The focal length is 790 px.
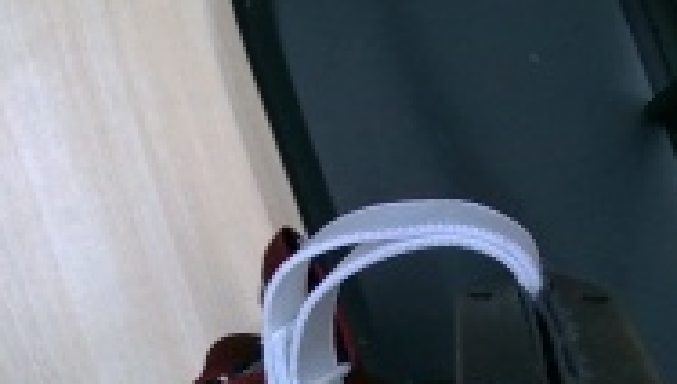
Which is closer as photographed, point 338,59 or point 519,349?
point 519,349

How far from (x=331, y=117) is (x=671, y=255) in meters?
0.14

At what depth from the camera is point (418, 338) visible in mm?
290

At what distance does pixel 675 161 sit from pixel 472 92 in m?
0.08

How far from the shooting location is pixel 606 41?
1.005ft

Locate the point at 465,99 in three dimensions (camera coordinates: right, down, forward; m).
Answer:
(0.050, -0.035, 0.304)

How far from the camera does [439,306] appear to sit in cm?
29.2

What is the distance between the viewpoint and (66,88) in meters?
0.31

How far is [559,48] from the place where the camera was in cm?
30.7

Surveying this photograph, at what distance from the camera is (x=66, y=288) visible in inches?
11.68

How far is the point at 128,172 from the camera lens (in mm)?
305

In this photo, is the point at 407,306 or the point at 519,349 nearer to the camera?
the point at 519,349

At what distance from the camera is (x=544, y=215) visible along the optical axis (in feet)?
0.97

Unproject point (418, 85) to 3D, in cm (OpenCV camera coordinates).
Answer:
(3.2, -4.0, 30.5)

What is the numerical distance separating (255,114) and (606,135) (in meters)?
0.14
